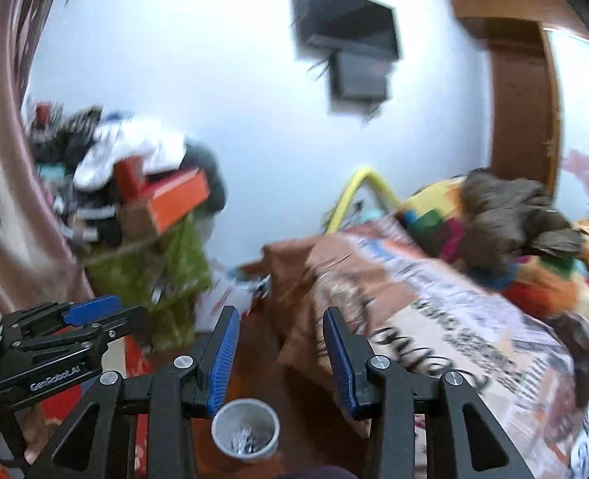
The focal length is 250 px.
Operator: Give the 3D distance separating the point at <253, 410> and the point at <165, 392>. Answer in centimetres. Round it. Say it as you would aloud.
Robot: Seventy-four centimetres.
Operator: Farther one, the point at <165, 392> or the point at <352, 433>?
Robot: The point at <352, 433>.
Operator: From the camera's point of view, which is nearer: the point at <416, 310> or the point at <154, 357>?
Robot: The point at <416, 310>.
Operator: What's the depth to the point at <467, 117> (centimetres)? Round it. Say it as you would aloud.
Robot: One hundred ninety-one centimetres.
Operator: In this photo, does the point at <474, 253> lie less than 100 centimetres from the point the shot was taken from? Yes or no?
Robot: Yes.
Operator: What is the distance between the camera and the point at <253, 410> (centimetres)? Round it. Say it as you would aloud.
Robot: Sixty-three centimetres.
